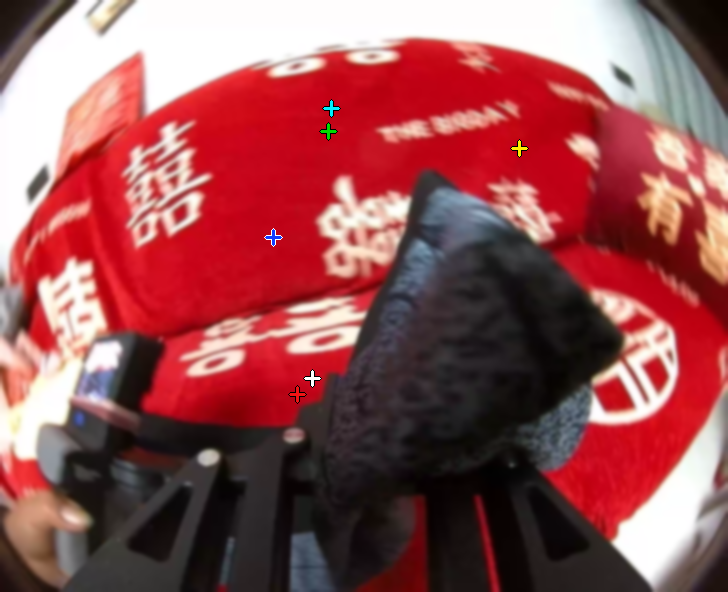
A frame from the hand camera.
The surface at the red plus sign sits 31 centimetres from the camera.
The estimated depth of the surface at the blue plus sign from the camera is 47 centimetres.
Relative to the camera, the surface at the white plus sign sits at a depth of 33 centimetres.
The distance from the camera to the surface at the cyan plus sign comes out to 38 centimetres.
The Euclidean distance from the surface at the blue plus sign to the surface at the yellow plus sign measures 51 centimetres.
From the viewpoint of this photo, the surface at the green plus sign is 40 centimetres away.
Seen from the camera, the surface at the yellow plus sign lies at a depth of 41 centimetres.
